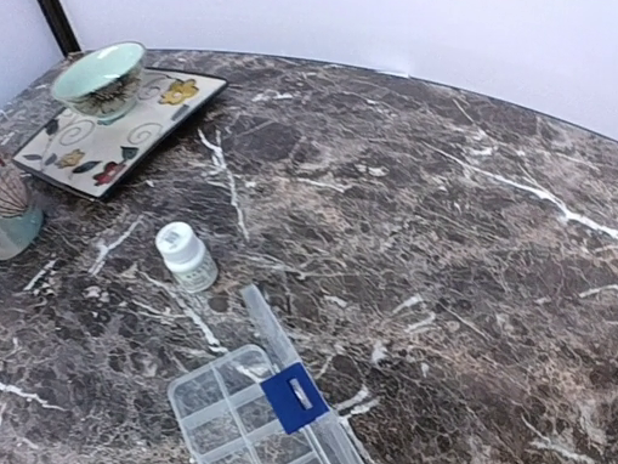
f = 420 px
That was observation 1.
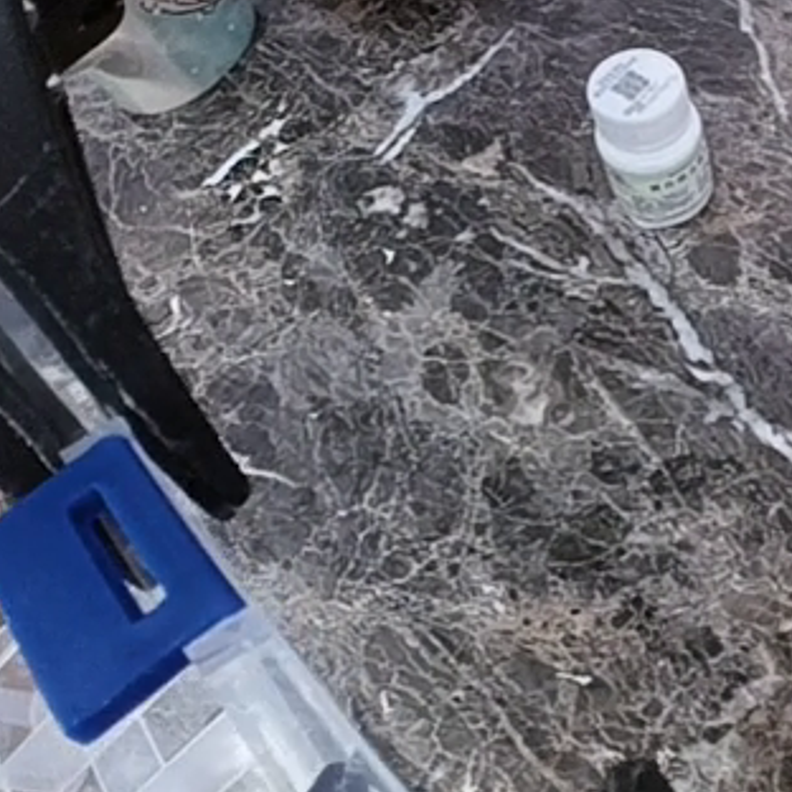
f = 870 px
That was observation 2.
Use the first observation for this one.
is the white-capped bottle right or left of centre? left
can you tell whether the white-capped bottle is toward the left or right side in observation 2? right
